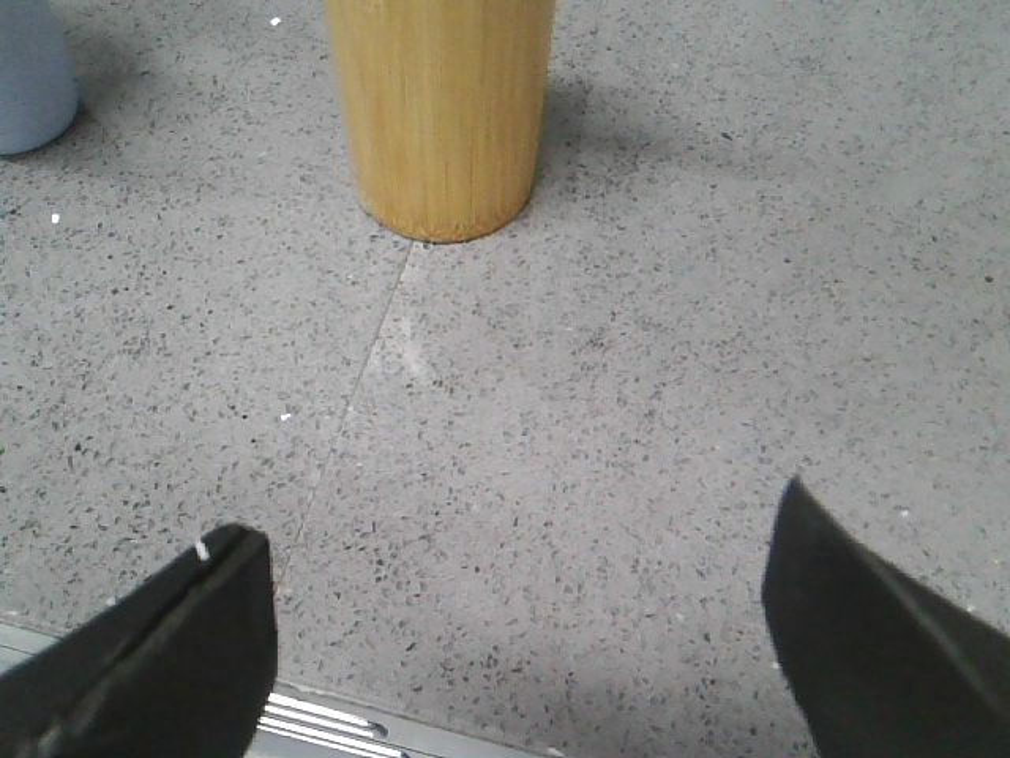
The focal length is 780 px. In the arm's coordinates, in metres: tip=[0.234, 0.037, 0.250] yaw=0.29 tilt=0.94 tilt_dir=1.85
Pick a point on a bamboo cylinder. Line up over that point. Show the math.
Bamboo cylinder: at (444, 78)
Spot straight below the gripper: (512, 725)
Gap right in the picture ≈ -0.020 m
Gap up in the picture ≈ 0.182 m
Picture right, in the arm's axes = (cos(yaw), sin(yaw)) = (cos(0.29), sin(0.29)) = (0.958, 0.286)
Picture up, in the arm's axes = (-sin(yaw), cos(yaw)) = (-0.286, 0.958)
Move = gap right · picture right + gap up · picture up = -0.020 · (0.958, 0.286) + 0.182 · (-0.286, 0.958) = (-0.071, 0.169) m
Goal = tip + move = (0.234, 0.037) + (-0.071, 0.169) = (0.163, 0.206) m
Length of the move = √((-0.071)² + 0.169²) = 0.183 m
Lined up before moving (within 0.02 m)? 0.183 ≥ 0.02, so no
